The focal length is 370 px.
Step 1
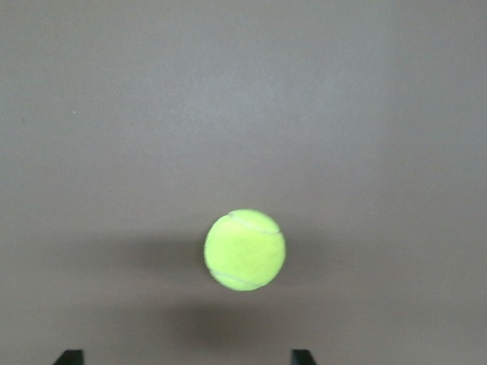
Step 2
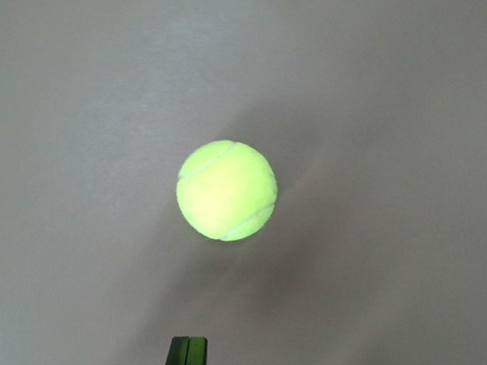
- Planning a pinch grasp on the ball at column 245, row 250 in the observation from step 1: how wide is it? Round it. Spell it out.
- six centimetres
